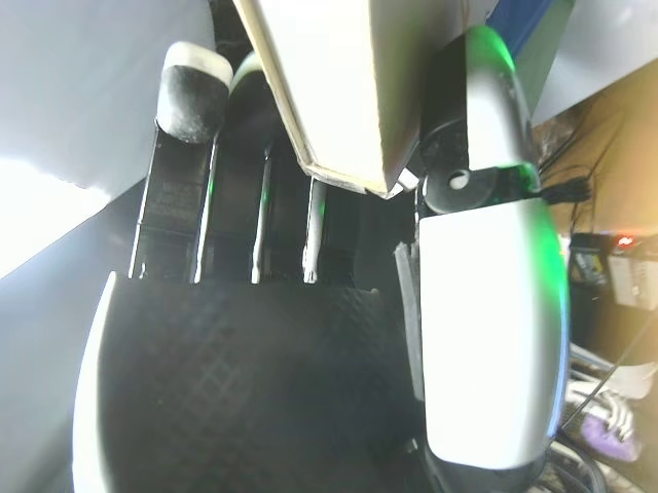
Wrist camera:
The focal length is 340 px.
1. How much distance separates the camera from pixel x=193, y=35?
413 millimeters or so.
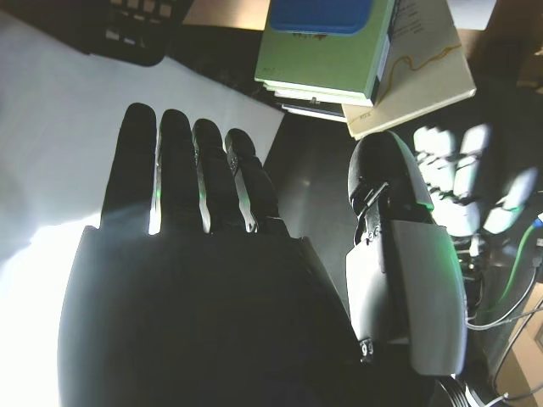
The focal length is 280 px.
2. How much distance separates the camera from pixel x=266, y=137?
812 millimeters or so.
